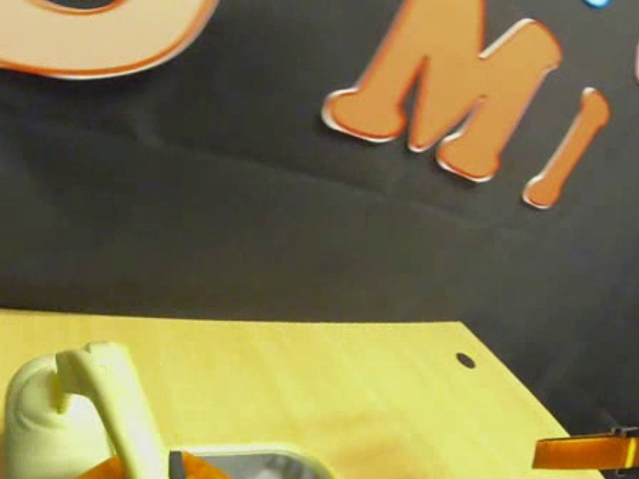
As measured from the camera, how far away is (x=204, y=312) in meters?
0.684

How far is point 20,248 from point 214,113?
0.988 ft

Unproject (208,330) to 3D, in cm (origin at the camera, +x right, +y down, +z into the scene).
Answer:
(-18.0, 17.2, 72.8)

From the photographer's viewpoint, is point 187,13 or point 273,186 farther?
point 273,186

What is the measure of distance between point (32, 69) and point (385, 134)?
40.0 cm

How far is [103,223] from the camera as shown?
495 mm

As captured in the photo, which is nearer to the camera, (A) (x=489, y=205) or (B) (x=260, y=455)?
(B) (x=260, y=455)

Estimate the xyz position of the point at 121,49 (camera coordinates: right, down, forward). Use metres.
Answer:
(-0.164, -0.204, 0.357)

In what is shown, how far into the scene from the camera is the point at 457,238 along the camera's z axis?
752mm

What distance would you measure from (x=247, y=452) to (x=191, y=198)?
13.52 inches

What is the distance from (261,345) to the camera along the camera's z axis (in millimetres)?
752

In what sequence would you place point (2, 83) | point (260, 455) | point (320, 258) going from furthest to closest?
point (320, 258) → point (260, 455) → point (2, 83)

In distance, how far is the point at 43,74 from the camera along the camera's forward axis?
0.339 metres

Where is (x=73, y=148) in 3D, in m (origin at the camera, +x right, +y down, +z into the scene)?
(-0.249, -0.114, 0.417)

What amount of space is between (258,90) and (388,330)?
26.99 inches

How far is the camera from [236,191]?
0.538 meters

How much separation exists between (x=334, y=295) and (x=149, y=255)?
12.88 inches

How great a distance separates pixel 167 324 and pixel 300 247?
266mm

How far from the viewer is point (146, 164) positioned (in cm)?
47.2

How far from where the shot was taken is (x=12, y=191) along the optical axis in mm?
411

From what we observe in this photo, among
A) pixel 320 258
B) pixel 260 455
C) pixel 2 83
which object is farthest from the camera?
pixel 320 258

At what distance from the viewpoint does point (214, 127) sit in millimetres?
472

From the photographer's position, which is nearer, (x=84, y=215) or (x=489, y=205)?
(x=84, y=215)
